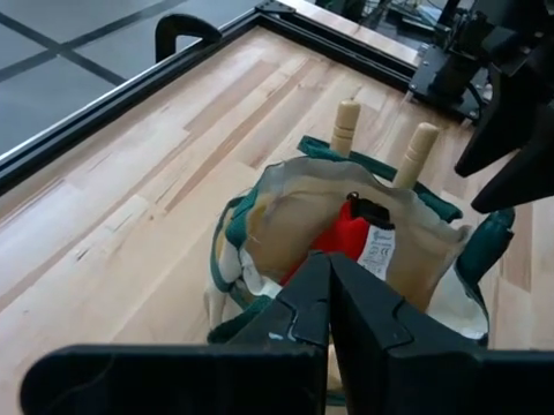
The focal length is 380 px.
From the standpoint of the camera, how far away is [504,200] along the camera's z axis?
0.223 m

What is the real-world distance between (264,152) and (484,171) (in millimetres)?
347

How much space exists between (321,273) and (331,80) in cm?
62.1

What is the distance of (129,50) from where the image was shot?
2.185 metres

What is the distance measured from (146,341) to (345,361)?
285mm

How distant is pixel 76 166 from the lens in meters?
0.431

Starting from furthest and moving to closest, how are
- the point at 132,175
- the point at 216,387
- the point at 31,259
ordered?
the point at 132,175, the point at 31,259, the point at 216,387

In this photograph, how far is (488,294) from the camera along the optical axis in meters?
0.420

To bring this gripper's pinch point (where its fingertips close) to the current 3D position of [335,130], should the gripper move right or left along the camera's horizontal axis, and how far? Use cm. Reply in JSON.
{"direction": "right", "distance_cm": 3.1}

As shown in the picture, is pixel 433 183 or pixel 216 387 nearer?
pixel 216 387

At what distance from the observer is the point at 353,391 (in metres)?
0.076

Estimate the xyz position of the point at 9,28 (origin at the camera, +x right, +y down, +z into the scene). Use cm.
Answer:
(-147.3, -99.1, 211.5)

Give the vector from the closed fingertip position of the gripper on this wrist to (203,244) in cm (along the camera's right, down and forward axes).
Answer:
(-9.1, 1.9, 28.7)

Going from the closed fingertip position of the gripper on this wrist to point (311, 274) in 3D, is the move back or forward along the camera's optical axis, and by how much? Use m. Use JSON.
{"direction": "back", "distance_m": 0.022}

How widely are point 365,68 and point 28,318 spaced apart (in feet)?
2.078

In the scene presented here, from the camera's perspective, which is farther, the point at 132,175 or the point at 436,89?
the point at 436,89

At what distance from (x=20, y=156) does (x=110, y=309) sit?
0.683ft

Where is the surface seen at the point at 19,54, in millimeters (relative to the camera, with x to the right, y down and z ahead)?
(-1334, -793, 1981)

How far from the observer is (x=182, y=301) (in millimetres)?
353

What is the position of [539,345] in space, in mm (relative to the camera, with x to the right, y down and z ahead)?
(285, 150, 389)

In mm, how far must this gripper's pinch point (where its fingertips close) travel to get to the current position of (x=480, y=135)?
215

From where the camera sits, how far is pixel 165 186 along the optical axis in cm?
43.6

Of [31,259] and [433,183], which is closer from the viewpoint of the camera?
[31,259]

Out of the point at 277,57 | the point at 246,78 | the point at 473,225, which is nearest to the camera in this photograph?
the point at 473,225

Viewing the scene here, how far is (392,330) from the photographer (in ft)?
0.202

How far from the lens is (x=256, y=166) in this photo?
0.482 metres

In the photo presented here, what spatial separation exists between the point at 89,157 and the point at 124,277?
16.8cm
